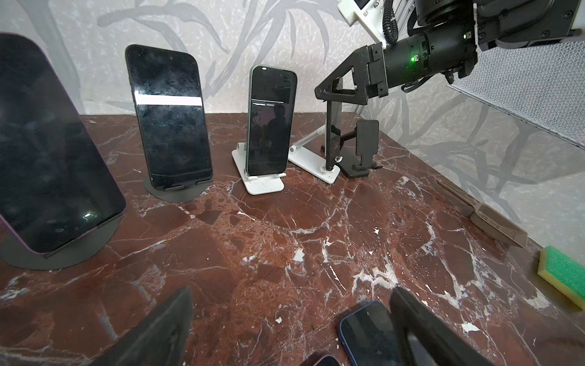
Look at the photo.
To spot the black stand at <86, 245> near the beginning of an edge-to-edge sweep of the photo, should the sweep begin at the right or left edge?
left
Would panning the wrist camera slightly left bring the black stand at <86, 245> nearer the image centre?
yes
